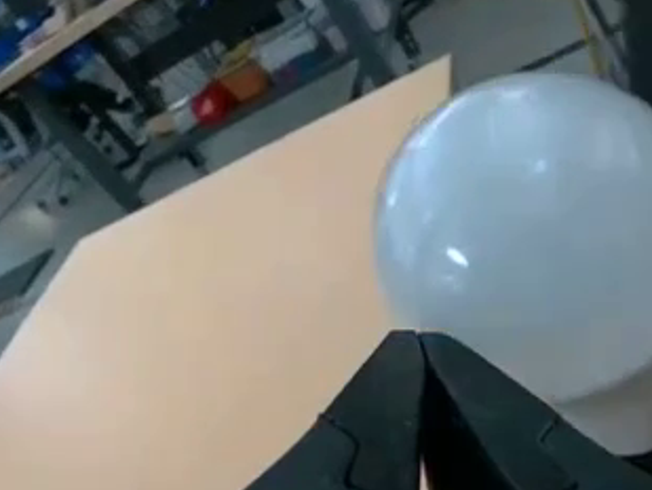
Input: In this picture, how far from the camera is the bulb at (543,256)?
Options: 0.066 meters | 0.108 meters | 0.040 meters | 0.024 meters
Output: 0.108 meters
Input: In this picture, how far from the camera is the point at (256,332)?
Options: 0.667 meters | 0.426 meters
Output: 0.667 meters
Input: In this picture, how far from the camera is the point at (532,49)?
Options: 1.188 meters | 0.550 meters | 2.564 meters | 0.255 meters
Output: 2.564 meters
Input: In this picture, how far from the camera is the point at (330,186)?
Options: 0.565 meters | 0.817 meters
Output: 0.817 meters
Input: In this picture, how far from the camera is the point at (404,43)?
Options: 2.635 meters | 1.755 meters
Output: 2.635 meters
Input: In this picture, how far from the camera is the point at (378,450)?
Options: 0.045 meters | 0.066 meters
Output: 0.066 meters
